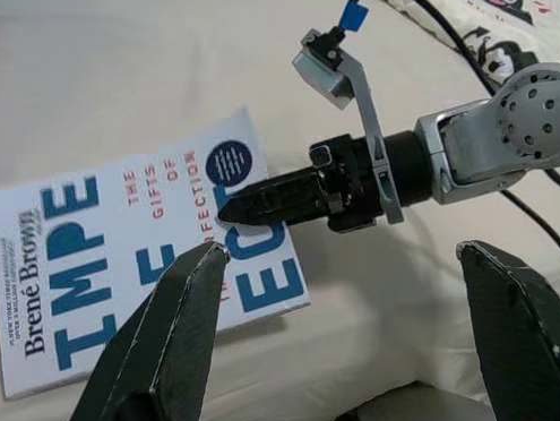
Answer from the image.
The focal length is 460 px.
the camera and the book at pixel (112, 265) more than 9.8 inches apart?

Yes.

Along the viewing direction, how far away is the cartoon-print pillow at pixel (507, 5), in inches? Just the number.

35.2

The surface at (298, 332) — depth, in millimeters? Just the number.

317

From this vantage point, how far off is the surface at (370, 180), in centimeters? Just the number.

28.5

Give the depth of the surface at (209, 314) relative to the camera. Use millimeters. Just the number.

98

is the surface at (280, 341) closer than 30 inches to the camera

Yes.

